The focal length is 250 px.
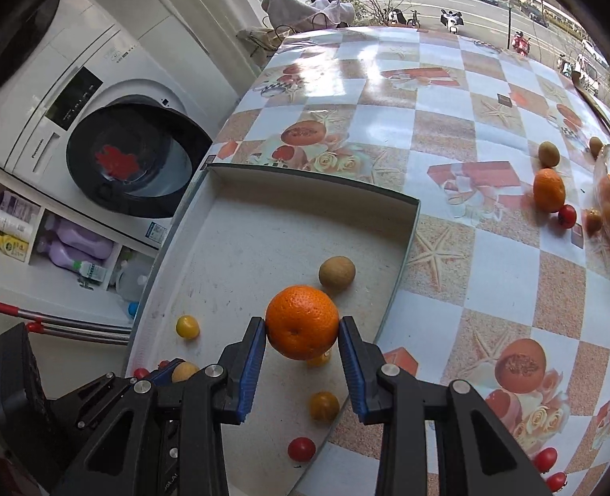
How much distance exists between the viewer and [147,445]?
0.040 metres

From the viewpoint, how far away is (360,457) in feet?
0.422

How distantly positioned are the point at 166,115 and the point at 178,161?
1.208 ft

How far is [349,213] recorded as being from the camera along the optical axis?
0.194m

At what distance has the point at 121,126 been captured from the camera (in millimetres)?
389

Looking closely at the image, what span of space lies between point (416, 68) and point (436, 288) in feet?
0.941

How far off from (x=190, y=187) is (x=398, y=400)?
32.1cm

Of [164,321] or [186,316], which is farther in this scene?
[164,321]

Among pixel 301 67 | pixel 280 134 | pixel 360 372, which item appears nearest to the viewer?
pixel 360 372

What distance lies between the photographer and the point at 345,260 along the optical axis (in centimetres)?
16.5

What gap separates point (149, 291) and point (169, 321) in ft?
0.131

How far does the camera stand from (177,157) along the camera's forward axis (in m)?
0.763

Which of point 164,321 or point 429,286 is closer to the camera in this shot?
point 429,286

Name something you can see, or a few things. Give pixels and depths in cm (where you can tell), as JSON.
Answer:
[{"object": "tan fruit", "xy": [548, 154]}, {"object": "clear dish", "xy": [609, 198]}, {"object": "checked tablecloth", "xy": [485, 250], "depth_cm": 15.1}, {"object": "small red tomato", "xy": [566, 215]}]

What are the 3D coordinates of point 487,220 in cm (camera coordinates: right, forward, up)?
(14.7, 15.7, 2.4)

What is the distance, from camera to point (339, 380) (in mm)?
154

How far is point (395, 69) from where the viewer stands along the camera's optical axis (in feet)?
0.813

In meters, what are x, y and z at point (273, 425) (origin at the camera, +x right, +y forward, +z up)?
(-0.024, 0.154, -0.138)
